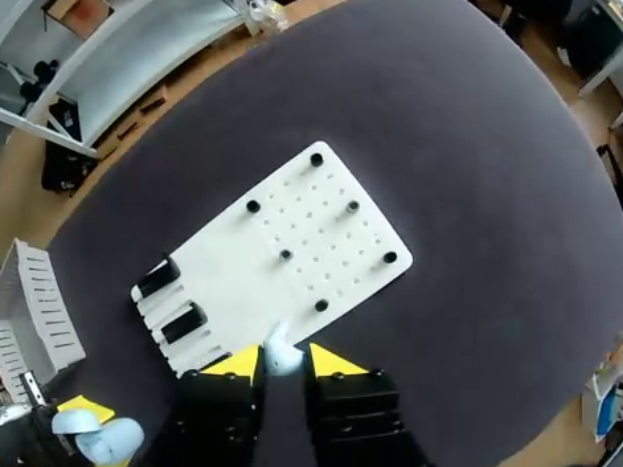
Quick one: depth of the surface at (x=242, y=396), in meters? 0.074
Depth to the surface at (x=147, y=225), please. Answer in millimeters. 312
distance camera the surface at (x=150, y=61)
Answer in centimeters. 110.6
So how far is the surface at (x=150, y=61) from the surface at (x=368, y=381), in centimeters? 166.5
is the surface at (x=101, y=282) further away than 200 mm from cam yes
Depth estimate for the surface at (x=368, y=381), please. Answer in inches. 3.1
